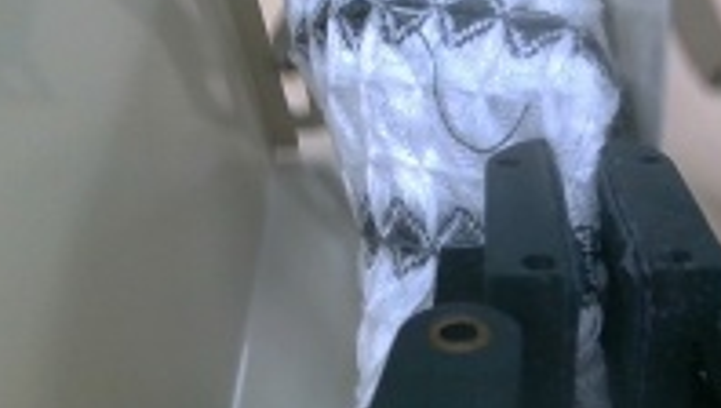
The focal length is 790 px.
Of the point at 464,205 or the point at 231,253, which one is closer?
the point at 464,205

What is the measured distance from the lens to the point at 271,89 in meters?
0.243

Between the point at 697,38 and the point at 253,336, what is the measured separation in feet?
0.492

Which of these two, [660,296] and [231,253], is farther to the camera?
[231,253]

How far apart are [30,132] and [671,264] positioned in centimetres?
11.2

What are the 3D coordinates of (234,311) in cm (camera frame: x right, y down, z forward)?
(-3.3, 2.9, 23.1)

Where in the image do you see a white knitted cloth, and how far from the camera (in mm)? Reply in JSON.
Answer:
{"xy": [449, 12], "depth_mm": 119}

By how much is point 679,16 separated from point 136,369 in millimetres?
157

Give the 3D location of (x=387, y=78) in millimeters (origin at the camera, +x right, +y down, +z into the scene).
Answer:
(5, -19, 121)

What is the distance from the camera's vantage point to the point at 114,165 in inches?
6.78

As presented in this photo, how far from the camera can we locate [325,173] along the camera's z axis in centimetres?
26.4

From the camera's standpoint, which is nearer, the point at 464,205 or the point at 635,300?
the point at 635,300

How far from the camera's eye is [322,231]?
252 millimetres

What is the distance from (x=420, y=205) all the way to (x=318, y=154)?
15.0 centimetres

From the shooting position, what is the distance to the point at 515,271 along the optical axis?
0.081 meters

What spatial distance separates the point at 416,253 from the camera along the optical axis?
4.79 inches

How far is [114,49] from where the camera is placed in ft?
0.554

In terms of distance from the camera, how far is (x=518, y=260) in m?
0.082
